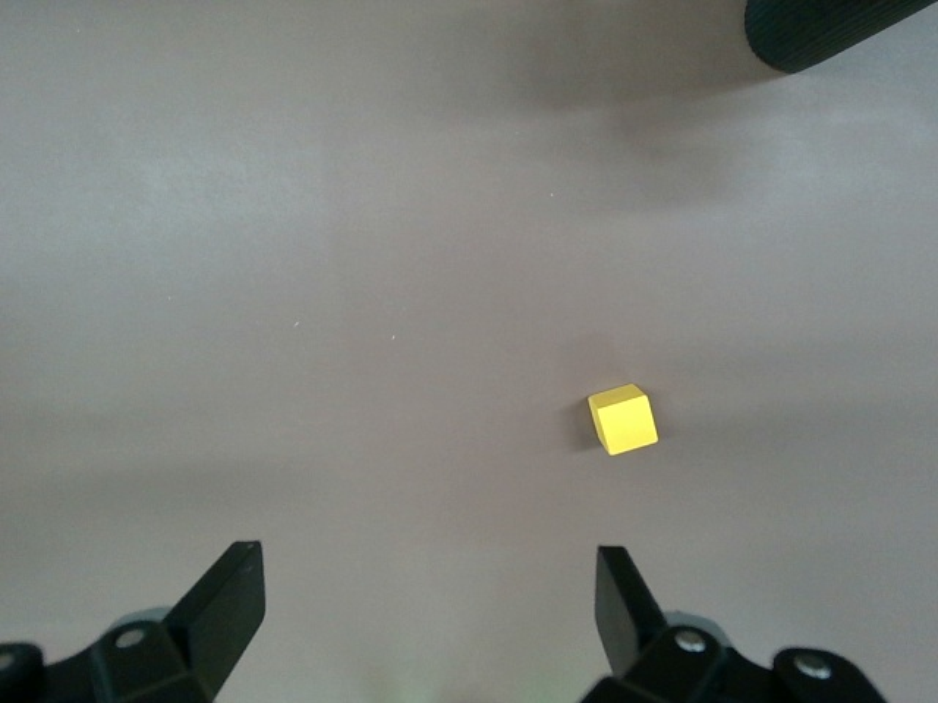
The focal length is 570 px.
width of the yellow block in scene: 2.3 in
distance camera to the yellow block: 21.5 in
